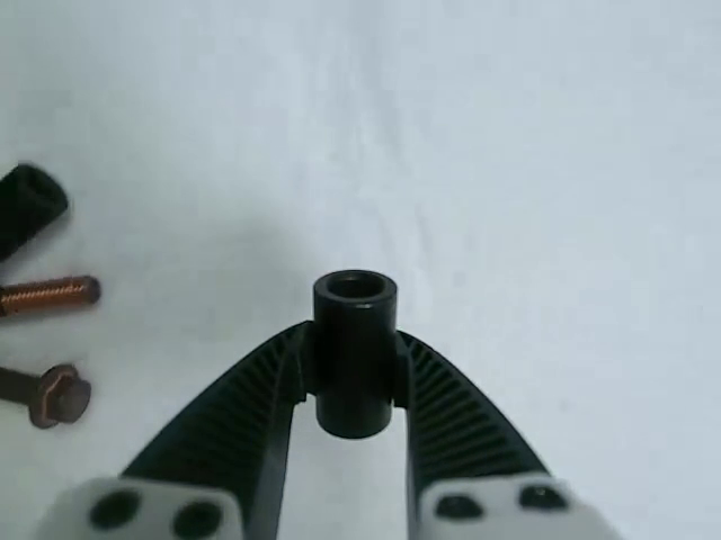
**Question:** What distance separates the spot at (535, 95) from the camera? Use m.
**Answer:** The distance from the camera to the spot at (535, 95) is 0.154 m.

**Question:** Need to know if the upright black sleeve seen at (355, 350) is further from the camera than the spot at (481, 65). True or false?
**Answer:** False

**Question:** Which lies at a shorter distance from the camera: the spot at (498, 434) or the spot at (374, 153)?
**Answer:** In the comparison between the spot at (498, 434) and the spot at (374, 153), the closer to the camera is the spot at (498, 434).

**Question:** How far away from the viewer does the spot at (142, 317) sit? Use m.
**Answer:** The spot at (142, 317) sits 0.169 m from the camera.

**Question:** For this image, determine the depth of the spot at (602, 205). Use m.
**Answer:** The distance between the lens and the spot at (602, 205) is 0.158 m.

**Question:** In this picture, how far from the camera is the spot at (338, 80)? Use m.
**Answer:** The depth at the spot at (338, 80) is 0.155 m.

